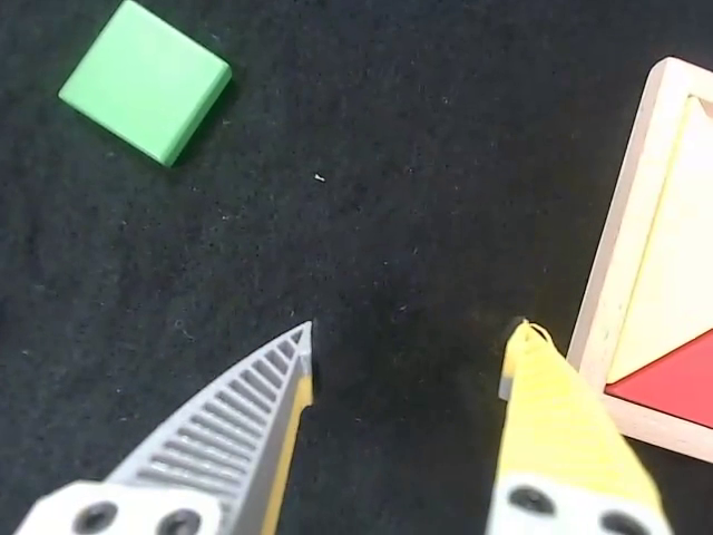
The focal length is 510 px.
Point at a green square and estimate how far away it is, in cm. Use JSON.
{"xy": [146, 81], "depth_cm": 15.0}
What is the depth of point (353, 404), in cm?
15.7
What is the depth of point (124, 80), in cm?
14.9
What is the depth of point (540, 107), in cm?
16.8
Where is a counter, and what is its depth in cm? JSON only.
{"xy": [390, 167], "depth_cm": 16.2}
